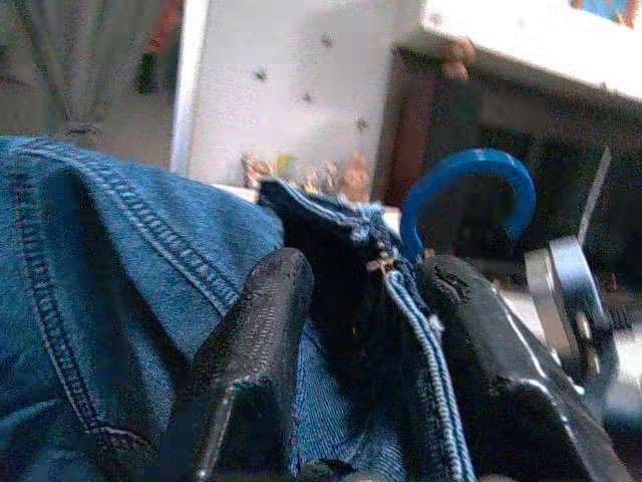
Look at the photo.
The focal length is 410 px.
Along the viewing direction, how far away is the point at (103,450)? Report lengths in millimetres. Answer in a sentence.
Answer:
The z-distance from the camera to the point at (103,450) is 129 mm.
Roughly how far is the point at (77,420) from the point at (332,188) in the actual scene? Report lengths in millimetres. Answer in a sentence.
Answer:
distance from the point at (77,420) to the point at (332,188) is roughly 1397 mm
Looking at this photo, is the point at (82,278) or the point at (332,188) farther from where the picture was taken? Answer in a sentence.
Answer:
Ranking the point at (82,278) and the point at (332,188) by depth, the farther comes out as the point at (332,188).
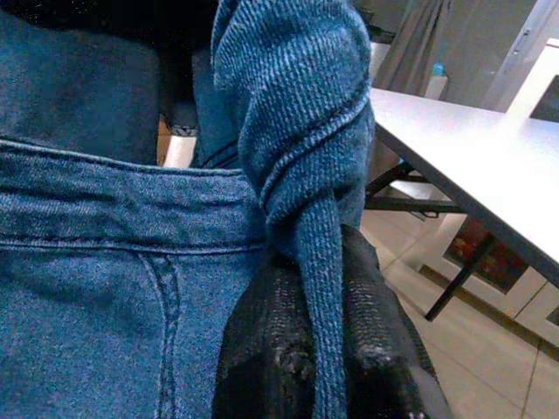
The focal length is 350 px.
Along the viewing direction, how far away is the point at (80,387)? Report lengths in millimetres. Answer in a sentence.
Answer:
The z-distance from the camera to the point at (80,387) is 99 mm.
Roughly how far is the point at (256,130) from the point at (349,304) in the actual scene? Report lengths in millimetres. Answer in a sentence.
Answer:
distance from the point at (256,130) to the point at (349,304) is roughly 38 mm
Looking at this photo, is the point at (319,49) or the point at (146,245) farther from where the picture was taken? Answer in a sentence.
Answer:
Ranking the point at (319,49) and the point at (146,245) by depth, the farther comes out as the point at (146,245).
